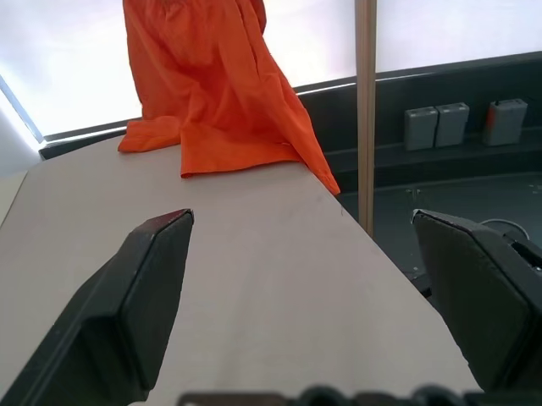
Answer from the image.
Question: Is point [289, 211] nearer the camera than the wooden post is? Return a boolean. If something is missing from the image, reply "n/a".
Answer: true

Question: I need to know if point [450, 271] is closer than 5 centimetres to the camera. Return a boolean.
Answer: false

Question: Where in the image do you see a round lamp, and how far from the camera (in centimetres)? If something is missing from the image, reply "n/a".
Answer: n/a

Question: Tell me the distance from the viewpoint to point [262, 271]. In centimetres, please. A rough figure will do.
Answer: around 29 centimetres

